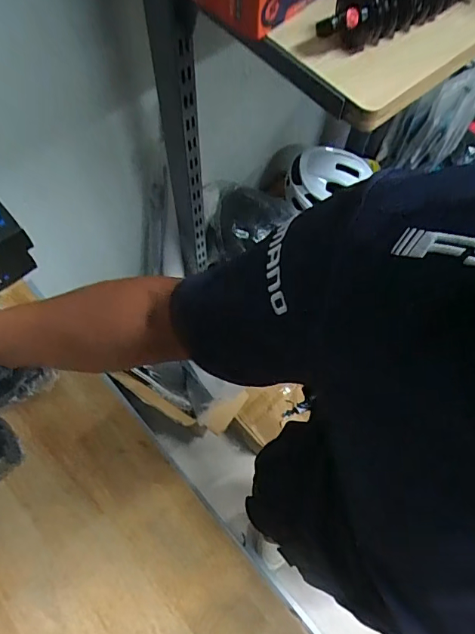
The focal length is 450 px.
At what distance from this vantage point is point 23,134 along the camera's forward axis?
81.4 cm

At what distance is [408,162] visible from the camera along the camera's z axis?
1.050 metres

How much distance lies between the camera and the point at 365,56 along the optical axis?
44.9cm

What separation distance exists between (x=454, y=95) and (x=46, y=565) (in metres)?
1.054

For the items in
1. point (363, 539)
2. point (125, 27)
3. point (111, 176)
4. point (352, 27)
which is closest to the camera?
point (363, 539)

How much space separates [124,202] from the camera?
932 millimetres

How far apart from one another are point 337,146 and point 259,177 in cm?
24.0

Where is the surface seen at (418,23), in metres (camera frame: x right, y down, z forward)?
(0.175, -0.283, 0.460)

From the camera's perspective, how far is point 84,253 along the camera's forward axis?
1036 millimetres

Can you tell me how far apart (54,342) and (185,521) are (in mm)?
297

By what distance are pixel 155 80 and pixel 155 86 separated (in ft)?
0.038

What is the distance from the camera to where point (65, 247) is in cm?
101.3

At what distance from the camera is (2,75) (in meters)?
0.726

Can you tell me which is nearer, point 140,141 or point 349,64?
point 349,64

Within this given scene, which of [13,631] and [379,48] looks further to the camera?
[13,631]

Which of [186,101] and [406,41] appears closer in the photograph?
[406,41]

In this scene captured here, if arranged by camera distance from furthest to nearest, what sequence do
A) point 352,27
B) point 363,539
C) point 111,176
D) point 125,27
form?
point 111,176
point 125,27
point 352,27
point 363,539

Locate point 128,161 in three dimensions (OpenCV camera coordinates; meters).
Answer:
(-0.195, -0.276, 0.837)

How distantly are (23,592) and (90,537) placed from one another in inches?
3.80

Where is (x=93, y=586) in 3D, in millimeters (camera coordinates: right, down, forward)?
(-180, 336, 540)

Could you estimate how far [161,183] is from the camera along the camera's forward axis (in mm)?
878

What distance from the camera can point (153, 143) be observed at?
0.784 meters

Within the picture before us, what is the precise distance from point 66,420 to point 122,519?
15.5cm
